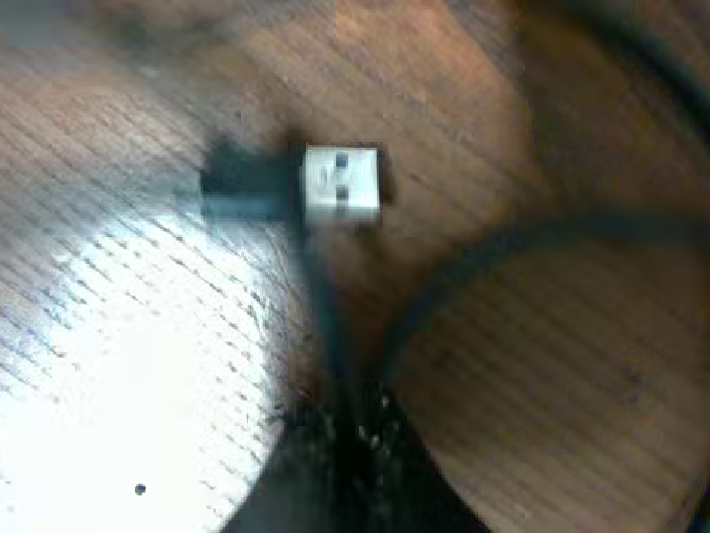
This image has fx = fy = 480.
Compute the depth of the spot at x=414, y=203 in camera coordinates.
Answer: about 9.1 centimetres
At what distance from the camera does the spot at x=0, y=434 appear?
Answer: about 9.6 centimetres
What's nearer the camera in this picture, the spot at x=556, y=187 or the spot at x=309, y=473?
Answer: the spot at x=309, y=473
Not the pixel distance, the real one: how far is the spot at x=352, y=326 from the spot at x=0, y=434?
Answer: about 7.7 centimetres
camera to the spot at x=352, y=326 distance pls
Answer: about 9.5 centimetres
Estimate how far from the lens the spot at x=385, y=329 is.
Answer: about 9.5 centimetres
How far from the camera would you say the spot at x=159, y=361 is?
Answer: about 9.4 centimetres
